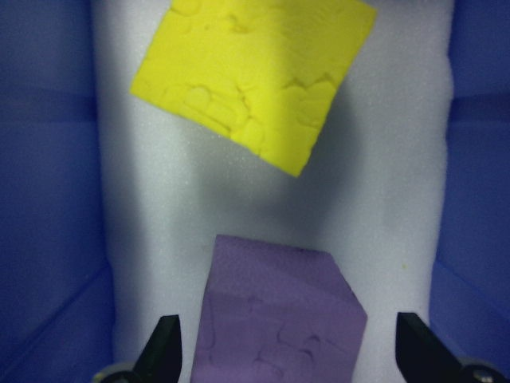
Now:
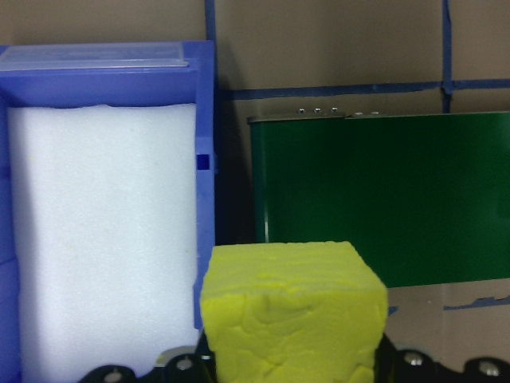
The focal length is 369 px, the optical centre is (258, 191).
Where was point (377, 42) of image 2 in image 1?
out of view
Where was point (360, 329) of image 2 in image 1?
moved
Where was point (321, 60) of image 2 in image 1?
out of view
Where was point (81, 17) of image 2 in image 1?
out of view
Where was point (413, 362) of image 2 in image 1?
on the gripper
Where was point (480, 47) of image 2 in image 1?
out of view
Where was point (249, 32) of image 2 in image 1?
out of view
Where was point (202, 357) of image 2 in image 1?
on the gripper
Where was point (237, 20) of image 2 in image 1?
out of view
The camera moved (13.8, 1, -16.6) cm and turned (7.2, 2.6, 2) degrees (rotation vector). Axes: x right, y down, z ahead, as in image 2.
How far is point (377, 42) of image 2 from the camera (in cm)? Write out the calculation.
Same point in image 1: out of view, so can't triangulate
Estimated depth ≈ 38.4 cm
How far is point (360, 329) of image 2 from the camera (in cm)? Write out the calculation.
Same point in image 1: it moved, so can't triangulate
Estimated depth ≈ 11.9 cm
